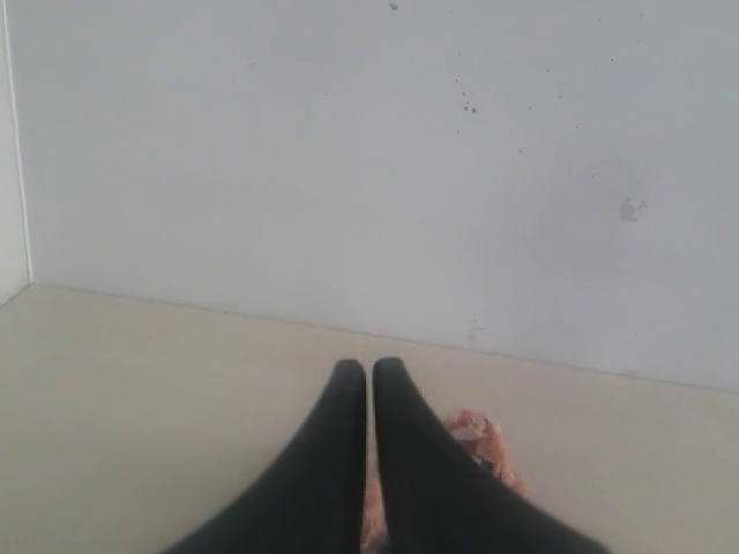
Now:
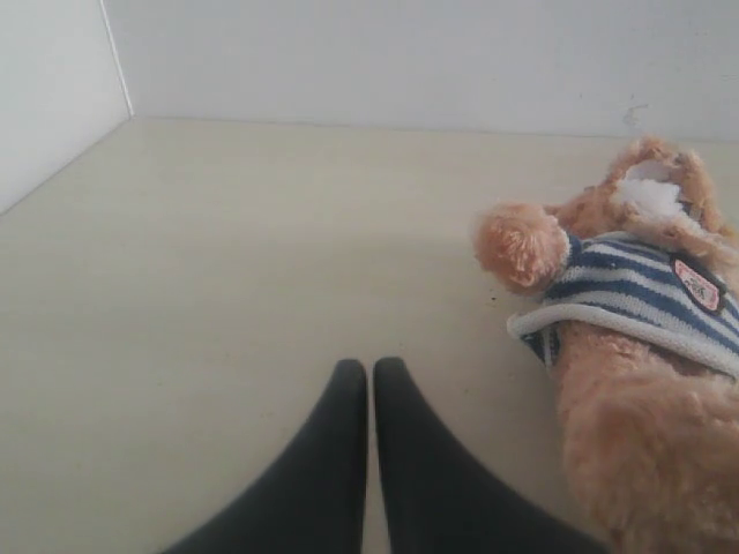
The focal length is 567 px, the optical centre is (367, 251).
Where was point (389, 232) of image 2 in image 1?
[264, 440]
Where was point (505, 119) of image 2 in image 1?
[375, 323]
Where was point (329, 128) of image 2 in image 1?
[223, 312]
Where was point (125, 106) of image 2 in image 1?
[26, 273]
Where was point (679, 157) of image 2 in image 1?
[486, 427]
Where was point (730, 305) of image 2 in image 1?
out of view
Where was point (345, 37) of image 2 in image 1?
[247, 245]
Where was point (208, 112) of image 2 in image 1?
[109, 286]
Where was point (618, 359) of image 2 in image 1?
out of view
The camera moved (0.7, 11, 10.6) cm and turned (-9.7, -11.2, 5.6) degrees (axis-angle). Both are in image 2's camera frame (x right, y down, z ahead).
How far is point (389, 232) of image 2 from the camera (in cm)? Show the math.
Same point in image 1: (264, 440)
Lens distortion: small
With the camera's turn undone = (264, 440) rotated by (9.7, 11.2, -5.6) degrees = (391, 340)
Parallax in y = 340 − 232 = 108 px
Pixels from centre = 340 − 251 = 89 px
Depth = (focal length × move down − pixels from centre × move ahead) / parallax = (567 × 11 − 89 × 10.6) / 108 = (6237 − 943.4) / 108 = 5293.6 / 108 = 49.0 cm
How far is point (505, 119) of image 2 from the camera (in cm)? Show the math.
Same point in image 1: (375, 323)
Lens distortion: small
With the camera's turn undone = (375, 323) rotated by (9.7, 11.2, -5.6) degrees = (490, 220)
Parallax in y = 220 − 119 = 101 px
Pixels from centre = 220 − 251 = -31 px
Depth = (focal length × move down − pixels from centre × move ahead) / parallax = (567 × 11 − (-31) × 10.6) / 101 = (6237 − (-328.6)) / 101 = 6565.6 / 101 = 65.0 cm
